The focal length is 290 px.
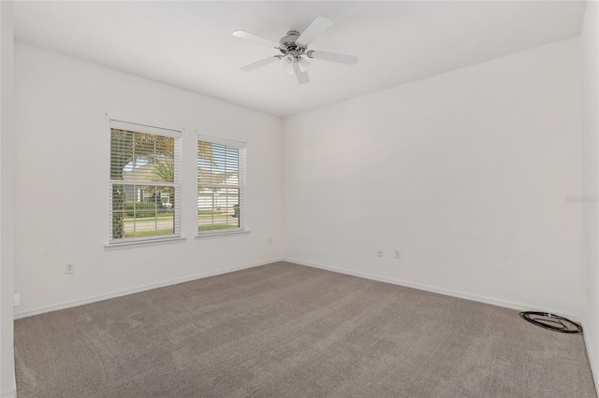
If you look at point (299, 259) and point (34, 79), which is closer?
point (34, 79)

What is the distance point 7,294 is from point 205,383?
123 centimetres

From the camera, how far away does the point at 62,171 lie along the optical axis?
316cm

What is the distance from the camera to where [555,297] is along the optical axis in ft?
9.57

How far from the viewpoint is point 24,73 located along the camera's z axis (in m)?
2.95

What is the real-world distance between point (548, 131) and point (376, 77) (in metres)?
1.96

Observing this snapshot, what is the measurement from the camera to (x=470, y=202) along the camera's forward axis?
3.45 m

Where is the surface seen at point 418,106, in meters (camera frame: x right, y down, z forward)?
(1.60, -1.25, 3.89)

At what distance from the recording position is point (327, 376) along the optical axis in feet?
6.35

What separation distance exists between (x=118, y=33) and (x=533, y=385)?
14.2 ft

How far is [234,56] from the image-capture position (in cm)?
319

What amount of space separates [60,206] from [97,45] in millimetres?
1742

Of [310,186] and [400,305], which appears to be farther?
[310,186]

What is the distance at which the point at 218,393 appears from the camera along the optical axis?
176cm

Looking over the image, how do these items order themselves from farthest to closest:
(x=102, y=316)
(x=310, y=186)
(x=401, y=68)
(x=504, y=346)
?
(x=310, y=186)
(x=401, y=68)
(x=102, y=316)
(x=504, y=346)

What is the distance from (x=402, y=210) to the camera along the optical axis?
4.04 meters

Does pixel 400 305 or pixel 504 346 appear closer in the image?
pixel 504 346

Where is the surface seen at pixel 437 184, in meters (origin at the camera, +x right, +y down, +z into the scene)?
(1.77, -0.19, 3.72)

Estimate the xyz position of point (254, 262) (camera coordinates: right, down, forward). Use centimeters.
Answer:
(-81, 112, 516)

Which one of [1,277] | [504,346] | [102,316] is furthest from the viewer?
[102,316]

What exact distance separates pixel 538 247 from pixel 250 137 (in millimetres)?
4257

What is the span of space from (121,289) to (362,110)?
13.5ft

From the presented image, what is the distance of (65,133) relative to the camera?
10.4 ft
